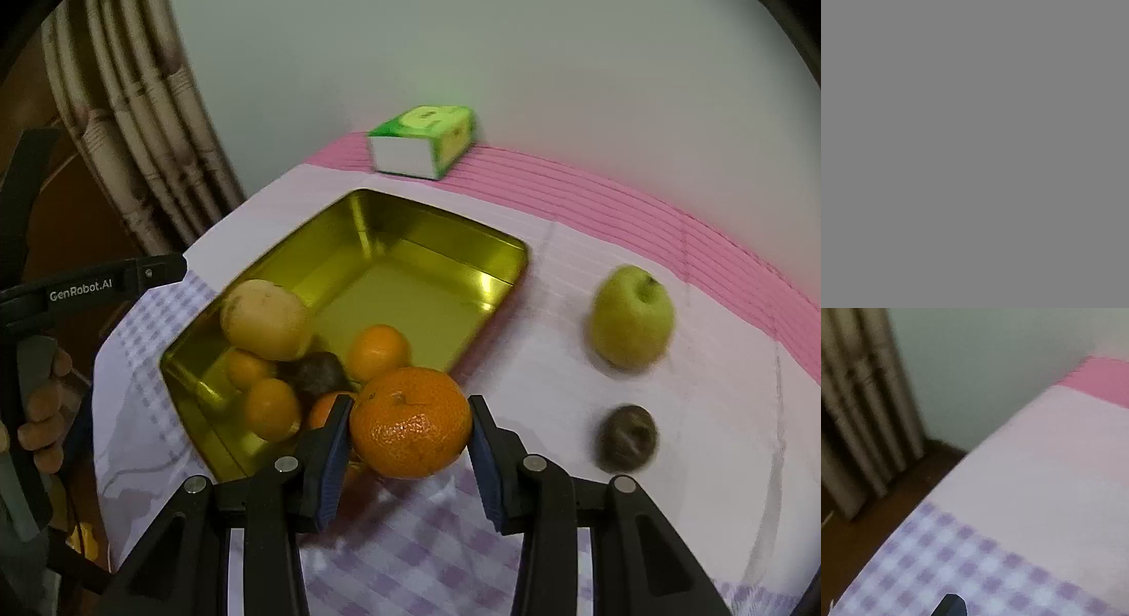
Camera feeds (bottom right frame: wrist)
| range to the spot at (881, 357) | 34.2 inches |
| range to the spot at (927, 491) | 41.4 inches |
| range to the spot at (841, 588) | 34.1 inches |
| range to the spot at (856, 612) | 8.7 inches |
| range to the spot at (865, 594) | 9.1 inches |
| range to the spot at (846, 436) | 34.2 inches |
